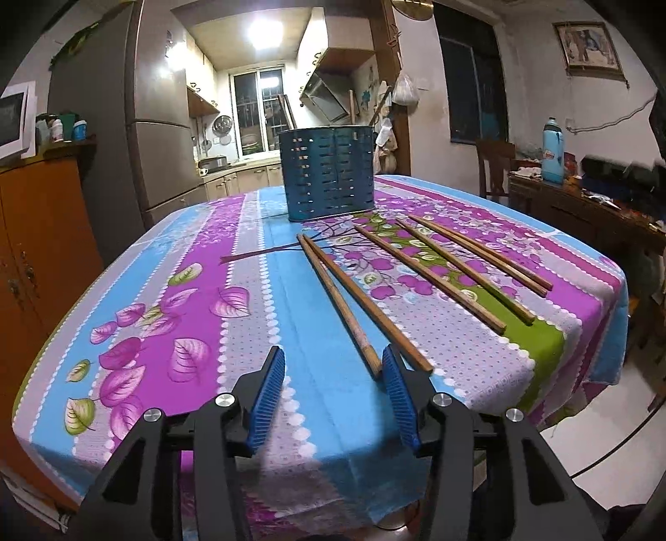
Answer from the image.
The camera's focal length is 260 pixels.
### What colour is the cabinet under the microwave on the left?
It is an orange-brown colour.

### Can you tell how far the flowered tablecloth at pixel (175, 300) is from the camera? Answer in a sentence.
Looking through the camera, the flowered tablecloth at pixel (175, 300) is about 21.1 centimeters away.

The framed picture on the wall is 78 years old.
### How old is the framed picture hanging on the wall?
The framed picture is 78 years old.

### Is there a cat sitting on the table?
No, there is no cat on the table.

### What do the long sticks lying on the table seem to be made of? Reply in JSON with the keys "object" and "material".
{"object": "sticks", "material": "wood"}

